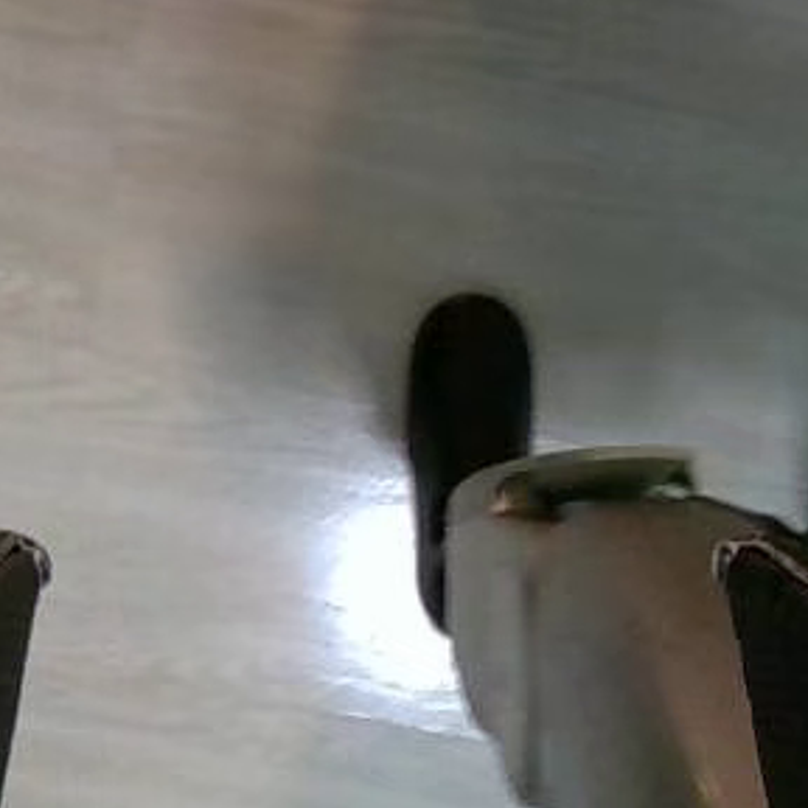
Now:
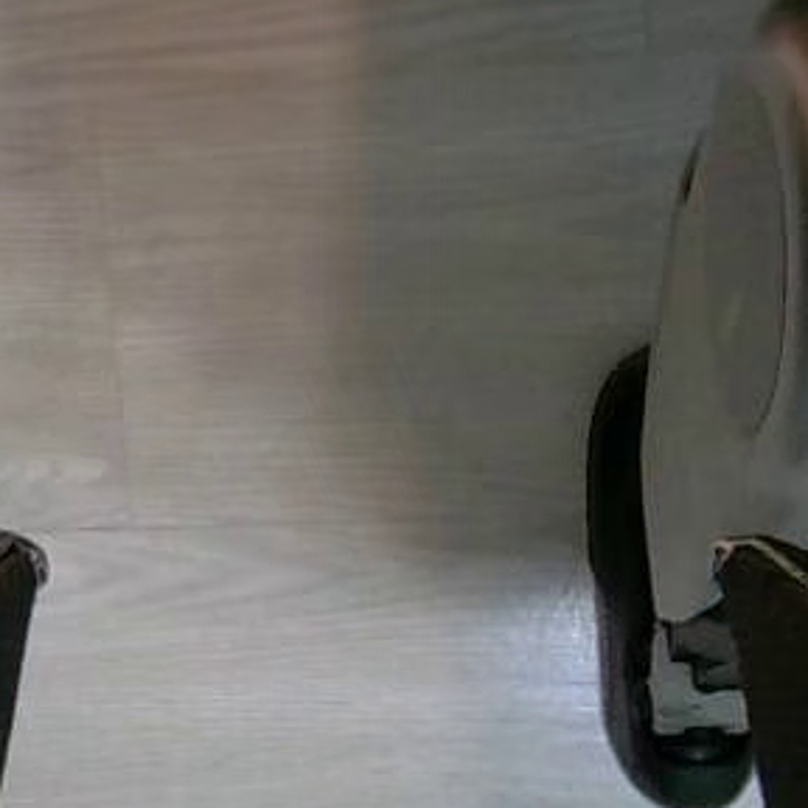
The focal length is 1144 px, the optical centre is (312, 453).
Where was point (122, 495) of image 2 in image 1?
[83, 317]
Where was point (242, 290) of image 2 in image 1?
[221, 179]
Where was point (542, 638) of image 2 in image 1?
[382, 502]
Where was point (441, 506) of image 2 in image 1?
[331, 384]
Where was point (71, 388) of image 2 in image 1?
[63, 221]
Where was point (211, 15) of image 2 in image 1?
out of view
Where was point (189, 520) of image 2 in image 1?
[133, 349]
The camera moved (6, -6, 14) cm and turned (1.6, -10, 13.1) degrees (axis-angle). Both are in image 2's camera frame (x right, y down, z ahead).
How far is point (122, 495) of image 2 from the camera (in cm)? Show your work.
Match in image 1: (83, 317)
Lens distortion: small
With the camera's turn undone = (83, 317) rotated by (-1.6, 10, -13.1) degrees = (264, 383)
Shift in x = 264 − 122 = 142 px
Pixels from centre = 264 − 312 = -48 px
Depth = (focal length × move right − pixels from centre × move ahead) / shift = (1144 × 6 − (-48) × 14) / 142 = (6864 − (-672)) / 142 = 7536 / 142 = 53.1 cm
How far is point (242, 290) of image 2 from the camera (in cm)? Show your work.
Match in image 1: (221, 179)
Lens distortion: small
With the camera's turn undone = (221, 179) rotated by (-1.6, 10, -13.1) degrees = (364, 218)
Shift in x = 364 − 242 = 122 px
Pixels from centre = 364 − 312 = 52 px
Depth = (focal length × move right − pixels from centre × move ahead) / shift = (1144 × 6 − 52 × 14) / 122 = (6864 − 728) / 122 = 6136 / 122 = 50.3 cm
